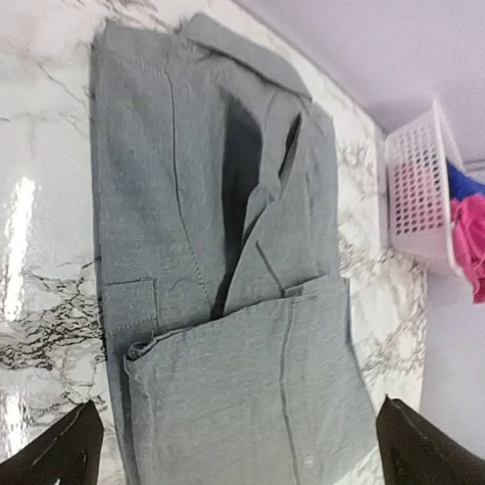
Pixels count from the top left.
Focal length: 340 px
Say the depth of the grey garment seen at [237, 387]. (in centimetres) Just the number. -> 23.0
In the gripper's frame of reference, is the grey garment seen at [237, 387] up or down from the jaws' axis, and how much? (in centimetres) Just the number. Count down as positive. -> 9.9
